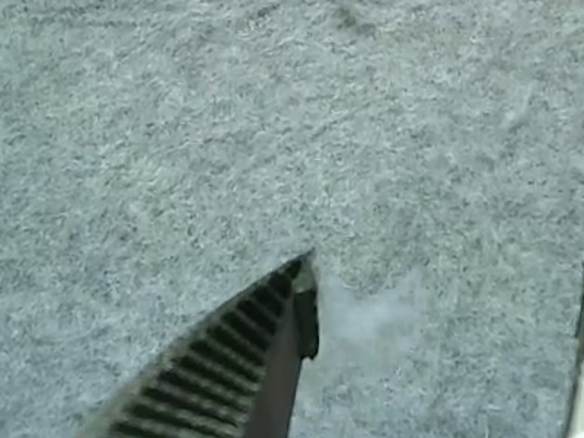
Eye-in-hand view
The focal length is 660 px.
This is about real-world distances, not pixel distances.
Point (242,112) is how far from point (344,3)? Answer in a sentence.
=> I get 0.049 metres.
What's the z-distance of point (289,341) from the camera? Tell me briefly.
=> Maybe 0.118 metres.
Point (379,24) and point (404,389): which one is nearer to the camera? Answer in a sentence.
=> Point (404,389) is the nearer one.
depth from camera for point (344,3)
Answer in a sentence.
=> It's about 0.212 metres away.
